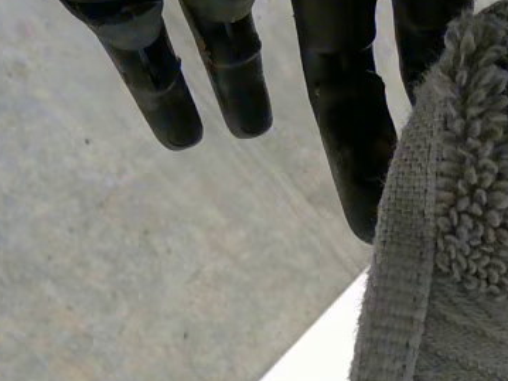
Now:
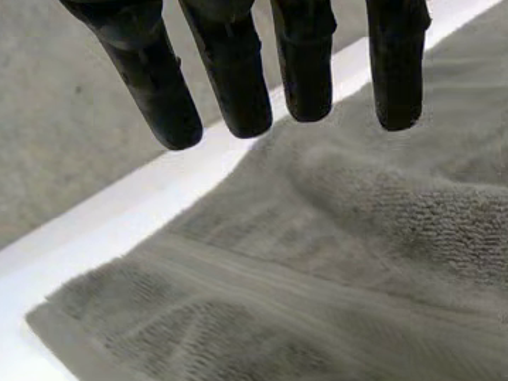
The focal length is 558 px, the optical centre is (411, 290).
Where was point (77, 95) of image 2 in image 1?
[183, 341]
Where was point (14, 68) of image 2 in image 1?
[128, 334]
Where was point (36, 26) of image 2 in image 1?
[141, 291]
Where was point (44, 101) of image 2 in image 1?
[156, 355]
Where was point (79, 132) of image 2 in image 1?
[191, 374]
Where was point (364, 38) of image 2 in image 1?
hidden
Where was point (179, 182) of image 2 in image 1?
out of view
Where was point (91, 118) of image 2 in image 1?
[199, 358]
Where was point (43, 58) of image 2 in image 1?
[151, 317]
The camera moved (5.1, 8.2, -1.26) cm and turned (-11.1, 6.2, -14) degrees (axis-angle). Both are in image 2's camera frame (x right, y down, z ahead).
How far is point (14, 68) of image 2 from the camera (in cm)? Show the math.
In image 1: (128, 334)
Lens distortion: too large to triangulate
Depth ≈ 56.9 cm
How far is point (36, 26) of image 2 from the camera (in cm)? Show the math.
In image 1: (141, 291)
Lens distortion: too large to triangulate
Depth ≈ 56.8 cm
